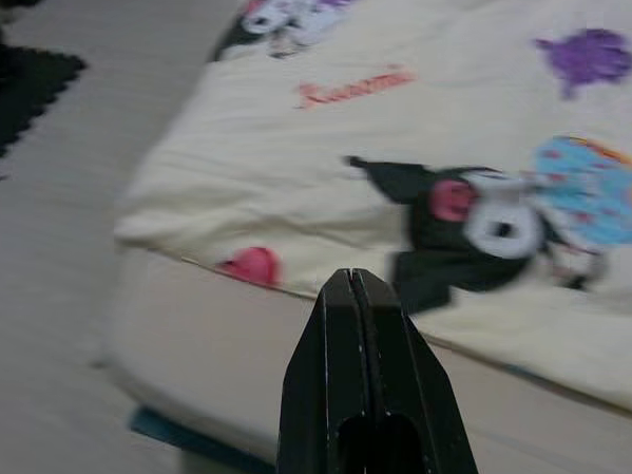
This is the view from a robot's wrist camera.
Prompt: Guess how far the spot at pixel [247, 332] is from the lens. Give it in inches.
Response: 15.9 in

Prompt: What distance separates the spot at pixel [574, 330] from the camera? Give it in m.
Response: 0.349 m

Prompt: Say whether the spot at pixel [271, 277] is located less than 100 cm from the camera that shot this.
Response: Yes

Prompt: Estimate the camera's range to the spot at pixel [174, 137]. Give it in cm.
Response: 48.9 cm

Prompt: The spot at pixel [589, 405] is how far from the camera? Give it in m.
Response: 0.341 m

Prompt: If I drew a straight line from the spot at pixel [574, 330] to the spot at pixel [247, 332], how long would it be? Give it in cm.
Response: 27.5 cm

